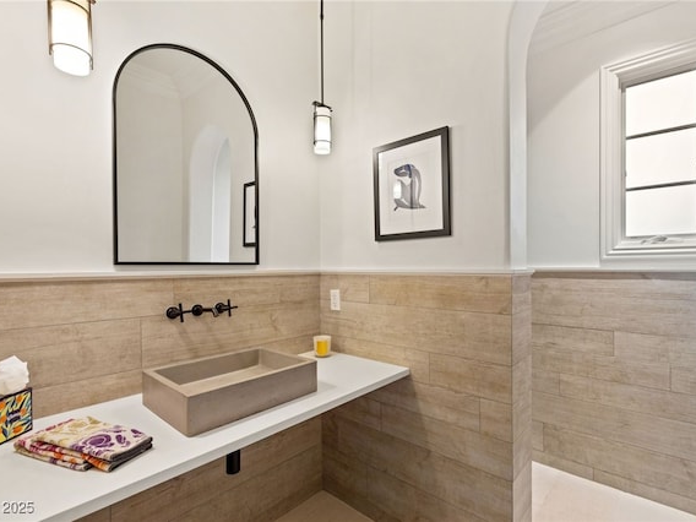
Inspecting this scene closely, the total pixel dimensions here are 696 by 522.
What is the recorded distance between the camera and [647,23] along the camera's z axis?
6.29 feet

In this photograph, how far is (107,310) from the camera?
4.32 feet

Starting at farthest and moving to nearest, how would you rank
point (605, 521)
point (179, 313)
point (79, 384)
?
point (605, 521)
point (179, 313)
point (79, 384)

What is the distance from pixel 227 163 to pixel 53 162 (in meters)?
0.66

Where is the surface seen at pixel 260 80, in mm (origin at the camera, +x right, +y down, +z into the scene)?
(-447, -927, 1824)

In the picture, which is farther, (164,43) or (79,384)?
(164,43)

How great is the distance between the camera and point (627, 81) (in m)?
2.03

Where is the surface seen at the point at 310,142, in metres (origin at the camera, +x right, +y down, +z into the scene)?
(-0.21, -0.68, 2.05)

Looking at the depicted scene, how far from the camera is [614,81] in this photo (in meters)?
2.03

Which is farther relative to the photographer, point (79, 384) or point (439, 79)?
point (439, 79)

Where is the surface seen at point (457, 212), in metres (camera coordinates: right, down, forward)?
(0.47, -0.21, 1.51)

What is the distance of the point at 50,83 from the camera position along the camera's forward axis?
1.21 m

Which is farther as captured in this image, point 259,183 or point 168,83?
point 259,183

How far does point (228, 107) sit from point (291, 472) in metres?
1.88

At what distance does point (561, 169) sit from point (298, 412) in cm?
216

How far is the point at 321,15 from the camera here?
2059 millimetres

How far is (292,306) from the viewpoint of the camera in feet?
6.34

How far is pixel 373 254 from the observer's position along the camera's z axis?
1.83 meters

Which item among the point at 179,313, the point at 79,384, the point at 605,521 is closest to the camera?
the point at 79,384

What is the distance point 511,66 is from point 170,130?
1412mm

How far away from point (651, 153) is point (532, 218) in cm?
70

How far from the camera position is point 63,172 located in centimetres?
123

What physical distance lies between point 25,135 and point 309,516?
2.03m
